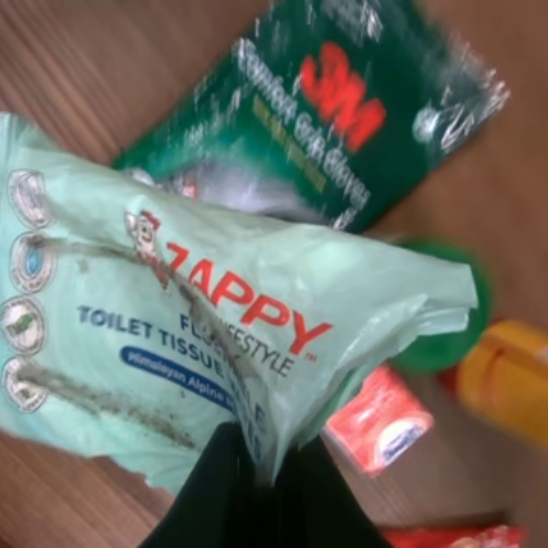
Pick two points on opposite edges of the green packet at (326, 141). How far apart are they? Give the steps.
Physical size ≈ 13.1 cm
Opposite edges: (232, 47), (391, 205)
Size in pixels = √((391 − 232)² + (205 − 47)²) = 224 px
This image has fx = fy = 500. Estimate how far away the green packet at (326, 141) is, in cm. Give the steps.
Depth = focal length × physical size / size in pixels = 500 × 13.1 / 224 = 29.2 cm
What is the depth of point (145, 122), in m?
0.289
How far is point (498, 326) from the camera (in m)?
0.286
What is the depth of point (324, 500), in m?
0.064
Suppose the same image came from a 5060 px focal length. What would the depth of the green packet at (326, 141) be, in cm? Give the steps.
Depth = focal length × physical size / size in pixels = 5060 × 13.1 / 224 = 295.9 cm
